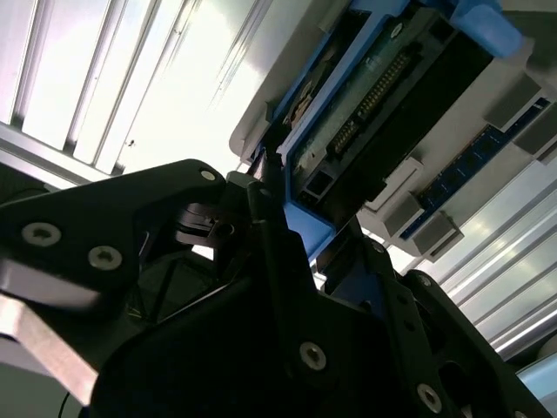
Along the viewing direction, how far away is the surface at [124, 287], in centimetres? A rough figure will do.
It's 7 cm away.
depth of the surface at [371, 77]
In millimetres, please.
It's about 114 mm away.
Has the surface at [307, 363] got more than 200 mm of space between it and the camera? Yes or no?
No.
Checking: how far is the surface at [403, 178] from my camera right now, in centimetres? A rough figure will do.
Roughly 27 cm.
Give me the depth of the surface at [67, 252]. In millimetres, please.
Roughly 66 mm from the viewpoint.
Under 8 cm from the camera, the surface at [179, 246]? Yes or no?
No.
